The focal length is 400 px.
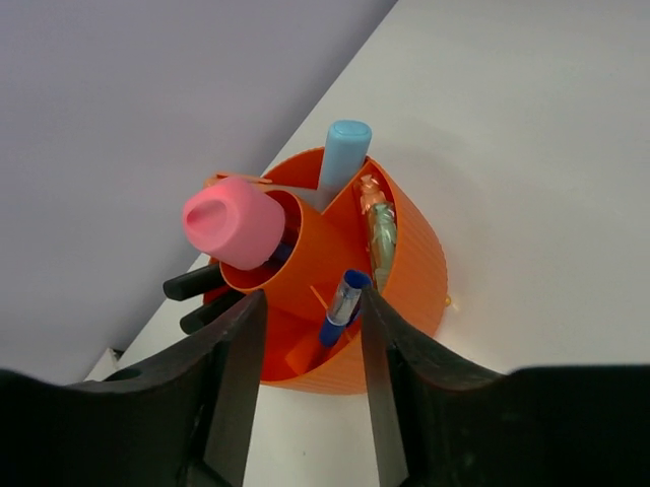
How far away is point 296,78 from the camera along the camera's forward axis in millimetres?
445

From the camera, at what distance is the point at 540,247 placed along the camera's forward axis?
24.6cm

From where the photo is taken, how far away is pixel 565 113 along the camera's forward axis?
27.3cm

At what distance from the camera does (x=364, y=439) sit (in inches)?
10.23

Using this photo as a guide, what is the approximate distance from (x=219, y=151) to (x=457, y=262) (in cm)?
29.0

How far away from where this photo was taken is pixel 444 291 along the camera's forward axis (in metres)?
0.25

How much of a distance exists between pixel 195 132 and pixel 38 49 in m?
0.14

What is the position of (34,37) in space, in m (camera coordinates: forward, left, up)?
(0.313, 0.231, 0.165)

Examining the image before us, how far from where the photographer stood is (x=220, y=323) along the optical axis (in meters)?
0.11

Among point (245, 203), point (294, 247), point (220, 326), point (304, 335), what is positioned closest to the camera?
point (220, 326)

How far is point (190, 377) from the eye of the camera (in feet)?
0.23

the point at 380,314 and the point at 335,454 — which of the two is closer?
the point at 380,314

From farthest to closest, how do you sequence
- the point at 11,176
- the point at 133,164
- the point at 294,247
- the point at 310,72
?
the point at 310,72, the point at 133,164, the point at 11,176, the point at 294,247

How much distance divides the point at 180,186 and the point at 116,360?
0.758 ft

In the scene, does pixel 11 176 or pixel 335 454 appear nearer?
pixel 335 454

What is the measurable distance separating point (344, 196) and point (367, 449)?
6.38 inches

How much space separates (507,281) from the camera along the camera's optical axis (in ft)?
0.82

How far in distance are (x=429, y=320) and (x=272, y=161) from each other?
11.21 inches

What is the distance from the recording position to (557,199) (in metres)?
0.25

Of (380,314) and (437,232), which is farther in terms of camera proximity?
(437,232)

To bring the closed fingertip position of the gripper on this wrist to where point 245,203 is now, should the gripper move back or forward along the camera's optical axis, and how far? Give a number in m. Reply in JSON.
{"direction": "forward", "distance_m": 0.042}

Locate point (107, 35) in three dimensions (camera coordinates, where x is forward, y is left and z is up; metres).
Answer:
(0.336, 0.186, 0.180)

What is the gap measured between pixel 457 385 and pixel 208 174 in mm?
427

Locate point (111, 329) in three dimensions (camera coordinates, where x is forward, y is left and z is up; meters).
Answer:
(0.480, 0.260, -0.100)

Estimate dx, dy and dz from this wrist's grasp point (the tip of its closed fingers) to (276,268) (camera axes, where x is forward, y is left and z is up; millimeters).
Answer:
(65, 21, 8)

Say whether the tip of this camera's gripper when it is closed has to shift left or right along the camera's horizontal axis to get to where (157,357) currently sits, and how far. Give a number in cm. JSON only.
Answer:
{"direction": "left", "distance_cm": 3.1}

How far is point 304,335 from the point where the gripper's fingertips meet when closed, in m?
0.09
